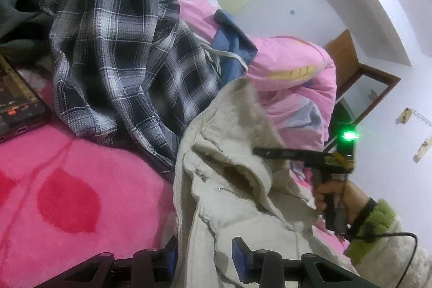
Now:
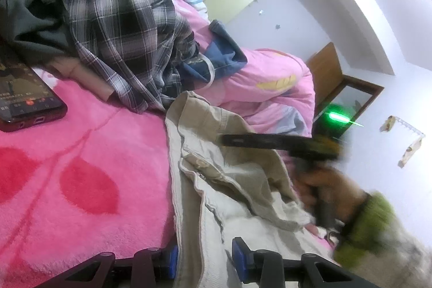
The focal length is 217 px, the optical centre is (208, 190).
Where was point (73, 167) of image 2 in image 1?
[51, 182]
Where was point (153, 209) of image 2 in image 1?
[136, 222]
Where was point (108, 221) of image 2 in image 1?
[85, 240]
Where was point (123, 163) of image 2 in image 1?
[108, 172]
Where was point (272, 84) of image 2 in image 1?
[286, 75]
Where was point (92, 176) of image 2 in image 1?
[71, 191]
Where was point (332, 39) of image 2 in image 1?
[348, 26]
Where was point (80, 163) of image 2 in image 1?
[61, 177]
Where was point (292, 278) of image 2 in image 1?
on the gripper
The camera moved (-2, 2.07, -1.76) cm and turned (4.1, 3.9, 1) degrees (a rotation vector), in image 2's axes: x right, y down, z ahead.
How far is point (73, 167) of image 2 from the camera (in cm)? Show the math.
Same point in image 1: (51, 182)
Lens distortion: too large to triangulate
Depth ≈ 13.0 cm
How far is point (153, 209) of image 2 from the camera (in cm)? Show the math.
Same point in image 1: (136, 222)
Lens distortion: small
Without the rotation = (136, 222) rotated by (-4.1, -3.9, -1) degrees = (119, 241)
Disparity in x = 119 − 153 = -34 px
Pixels from centre = 119 − 208 = -89 px
Depth = (focal length × move right − pixels from centre × move ahead) ÷ disparity = (217 × (-2) − (-89) × (-1.76)) ÷ (-34) = (-434 − 156.64) ÷ (-34) = -590.64 ÷ (-34) = 17.4 cm
